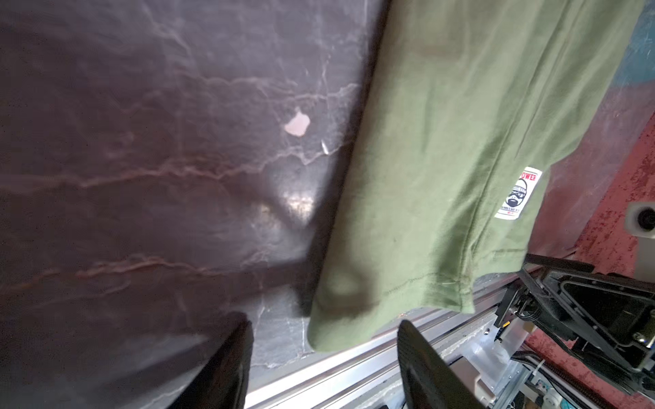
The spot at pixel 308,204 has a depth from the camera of nine centimetres.
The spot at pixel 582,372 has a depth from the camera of fifty-three centimetres.
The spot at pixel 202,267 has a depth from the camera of eight centimetres.
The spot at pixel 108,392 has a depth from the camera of eight centimetres.
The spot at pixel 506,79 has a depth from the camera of eleven centimetres.
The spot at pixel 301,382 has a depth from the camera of thirteen centimetres.
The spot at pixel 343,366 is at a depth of fifteen centimetres.
